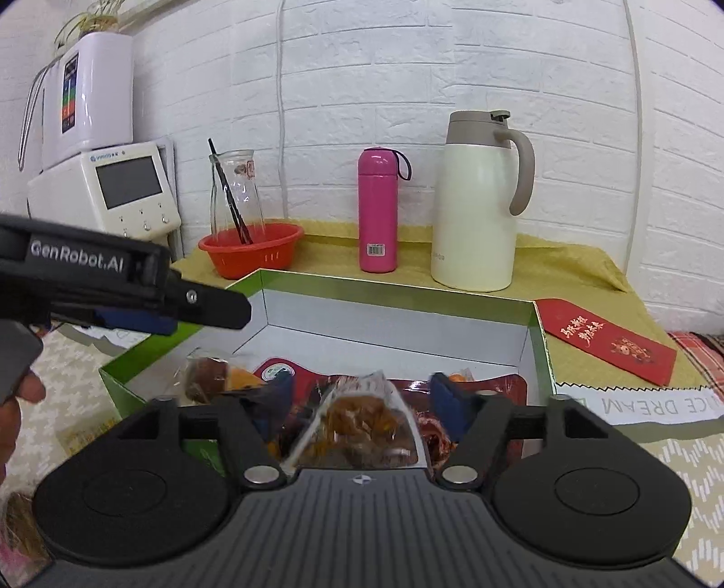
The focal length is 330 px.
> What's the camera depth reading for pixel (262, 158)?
60.5 centimeters
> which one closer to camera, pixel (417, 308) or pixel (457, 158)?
pixel (417, 308)
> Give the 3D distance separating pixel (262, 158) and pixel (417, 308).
48.1 centimeters
